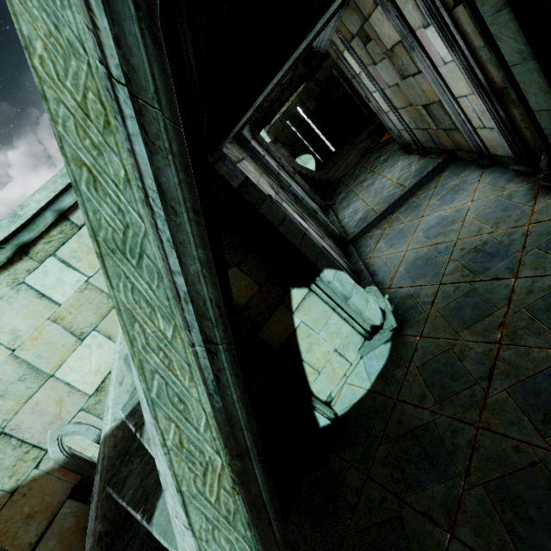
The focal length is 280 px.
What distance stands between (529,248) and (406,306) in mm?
1679

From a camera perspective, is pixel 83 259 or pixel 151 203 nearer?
pixel 151 203

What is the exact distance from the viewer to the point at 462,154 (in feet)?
19.3

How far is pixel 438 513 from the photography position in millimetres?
2496

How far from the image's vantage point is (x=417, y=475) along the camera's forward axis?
281cm

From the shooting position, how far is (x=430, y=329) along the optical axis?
382 centimetres

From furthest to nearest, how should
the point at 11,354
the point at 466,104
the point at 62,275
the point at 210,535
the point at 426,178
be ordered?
1. the point at 426,178
2. the point at 466,104
3. the point at 62,275
4. the point at 11,354
5. the point at 210,535

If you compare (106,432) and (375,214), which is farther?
(375,214)

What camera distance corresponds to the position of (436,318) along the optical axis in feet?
12.6

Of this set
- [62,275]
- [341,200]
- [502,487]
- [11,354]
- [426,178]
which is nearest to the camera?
[502,487]

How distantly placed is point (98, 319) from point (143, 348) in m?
2.71

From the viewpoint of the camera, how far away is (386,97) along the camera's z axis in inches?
273

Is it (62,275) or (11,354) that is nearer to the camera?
(11,354)

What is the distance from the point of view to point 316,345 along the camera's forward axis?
13.6 feet

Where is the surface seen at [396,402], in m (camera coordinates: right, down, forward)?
(1.53, 1.61, 3.49)

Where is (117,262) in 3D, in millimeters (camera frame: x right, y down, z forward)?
(-448, -38, 781)

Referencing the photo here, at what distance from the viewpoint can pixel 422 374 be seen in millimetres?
3484

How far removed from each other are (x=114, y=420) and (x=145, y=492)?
1.04 meters

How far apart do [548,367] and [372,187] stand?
7.38 meters

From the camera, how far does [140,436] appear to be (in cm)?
170

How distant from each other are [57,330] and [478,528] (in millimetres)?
4193

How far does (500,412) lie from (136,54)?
375cm

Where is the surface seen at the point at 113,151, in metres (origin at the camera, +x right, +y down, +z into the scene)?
(-0.46, -0.35, 0.78)
